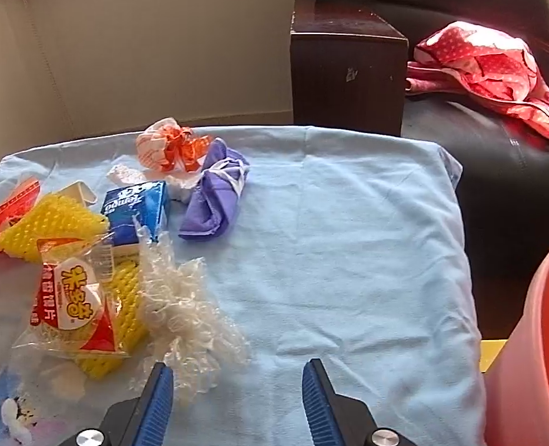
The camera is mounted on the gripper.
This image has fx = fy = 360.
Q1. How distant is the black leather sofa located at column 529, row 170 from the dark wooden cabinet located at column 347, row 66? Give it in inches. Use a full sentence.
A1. The 3D distance between the dark wooden cabinet located at column 347, row 66 and the black leather sofa located at column 529, row 170 comes to 16.0 in.

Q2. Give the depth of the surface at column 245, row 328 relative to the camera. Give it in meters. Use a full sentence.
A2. The distance from the camera to the surface at column 245, row 328 is 0.208 m.

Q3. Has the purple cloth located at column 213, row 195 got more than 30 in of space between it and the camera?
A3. Nope

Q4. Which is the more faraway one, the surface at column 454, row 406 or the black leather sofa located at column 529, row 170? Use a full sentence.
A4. Between the surface at column 454, row 406 and the black leather sofa located at column 529, row 170, the greater distance from the camera belongs to the black leather sofa located at column 529, row 170.

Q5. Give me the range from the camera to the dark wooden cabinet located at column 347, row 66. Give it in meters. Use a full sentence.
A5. In this image, the depth of the dark wooden cabinet located at column 347, row 66 is roughly 0.512 m.

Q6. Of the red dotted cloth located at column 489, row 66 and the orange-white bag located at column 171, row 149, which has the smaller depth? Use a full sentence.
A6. Between the red dotted cloth located at column 489, row 66 and the orange-white bag located at column 171, row 149, the one more in the foreground is the orange-white bag.

